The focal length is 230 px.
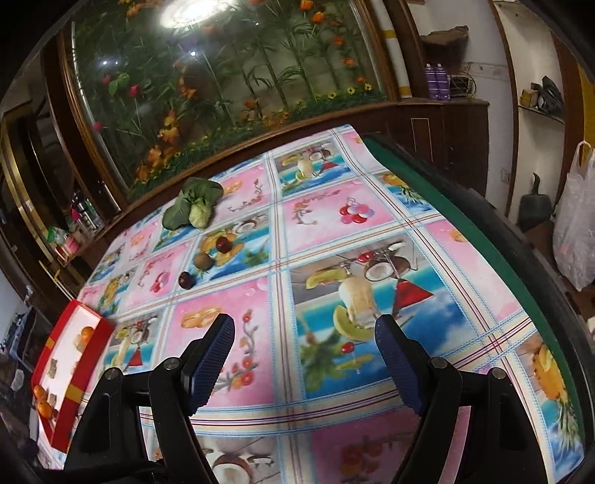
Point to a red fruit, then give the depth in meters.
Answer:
(223,245), 0.281 meters

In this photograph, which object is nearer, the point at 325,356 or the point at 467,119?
the point at 325,356

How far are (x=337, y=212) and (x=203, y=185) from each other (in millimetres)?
251

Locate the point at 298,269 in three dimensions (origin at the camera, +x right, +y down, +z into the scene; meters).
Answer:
(-0.004, 0.014, 0.220)

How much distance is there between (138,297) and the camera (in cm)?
28.0

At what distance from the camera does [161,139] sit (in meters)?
0.998

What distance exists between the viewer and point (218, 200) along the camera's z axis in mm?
421

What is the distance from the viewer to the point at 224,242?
28.1 centimetres

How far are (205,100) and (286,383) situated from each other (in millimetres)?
1310

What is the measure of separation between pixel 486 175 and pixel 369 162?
1367 mm

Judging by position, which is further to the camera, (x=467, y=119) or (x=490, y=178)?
(x=490, y=178)

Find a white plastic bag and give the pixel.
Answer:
[576, 223]

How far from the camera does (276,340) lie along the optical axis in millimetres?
169

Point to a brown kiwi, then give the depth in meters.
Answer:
[203, 261], 0.269 meters

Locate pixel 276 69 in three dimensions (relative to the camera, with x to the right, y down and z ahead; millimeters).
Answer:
(-140, -974, 901)

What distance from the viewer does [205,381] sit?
69mm

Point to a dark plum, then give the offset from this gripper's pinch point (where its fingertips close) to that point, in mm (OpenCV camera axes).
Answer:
(186,280), offset (-141, -6, 118)

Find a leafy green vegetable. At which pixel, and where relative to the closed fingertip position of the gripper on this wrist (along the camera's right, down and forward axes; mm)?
(193, 208), offset (-187, -116, 225)

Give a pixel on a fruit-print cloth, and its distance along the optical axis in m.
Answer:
(334, 231), 0.248 m

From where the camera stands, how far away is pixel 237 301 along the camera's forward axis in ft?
0.700

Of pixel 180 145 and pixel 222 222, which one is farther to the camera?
pixel 180 145

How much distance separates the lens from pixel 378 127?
104.7 cm

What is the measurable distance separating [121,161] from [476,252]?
1.702 metres
